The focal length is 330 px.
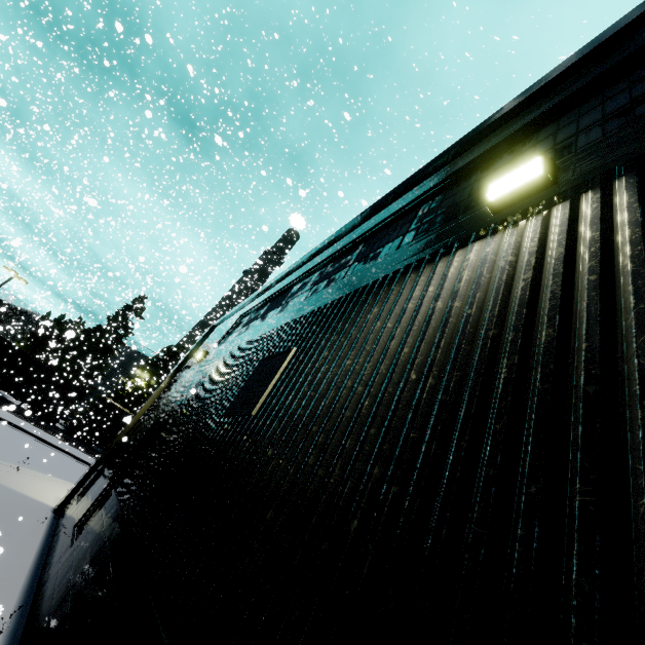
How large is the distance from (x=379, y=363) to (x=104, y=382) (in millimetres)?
55842

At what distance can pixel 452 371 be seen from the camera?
6.24ft

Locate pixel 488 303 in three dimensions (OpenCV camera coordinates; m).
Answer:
(1.05, -0.12, 2.08)

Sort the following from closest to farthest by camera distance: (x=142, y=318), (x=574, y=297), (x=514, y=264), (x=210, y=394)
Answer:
(x=574, y=297)
(x=514, y=264)
(x=210, y=394)
(x=142, y=318)

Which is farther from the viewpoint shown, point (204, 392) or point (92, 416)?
point (92, 416)

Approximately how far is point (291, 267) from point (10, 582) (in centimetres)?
790

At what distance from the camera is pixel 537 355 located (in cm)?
156

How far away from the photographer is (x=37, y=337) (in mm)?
37773

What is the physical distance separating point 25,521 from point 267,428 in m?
9.13

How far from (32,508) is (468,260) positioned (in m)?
12.6

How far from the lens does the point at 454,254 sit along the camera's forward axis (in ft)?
9.38

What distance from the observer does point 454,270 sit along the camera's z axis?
8.75ft

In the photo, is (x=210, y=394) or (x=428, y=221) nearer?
(x=428, y=221)

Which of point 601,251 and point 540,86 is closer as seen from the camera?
point 601,251

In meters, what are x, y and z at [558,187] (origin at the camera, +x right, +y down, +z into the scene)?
(1.72, -0.98, 2.40)

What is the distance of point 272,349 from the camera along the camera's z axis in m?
5.03

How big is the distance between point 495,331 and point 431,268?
48.8 inches

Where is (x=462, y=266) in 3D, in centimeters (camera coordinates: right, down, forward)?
(112, -45, 262)

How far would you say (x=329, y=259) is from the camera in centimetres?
684

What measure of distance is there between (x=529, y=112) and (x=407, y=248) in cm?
221

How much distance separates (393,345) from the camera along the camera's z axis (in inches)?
101

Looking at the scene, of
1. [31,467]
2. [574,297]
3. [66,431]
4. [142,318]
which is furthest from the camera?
[142,318]

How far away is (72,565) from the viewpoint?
4.97 m
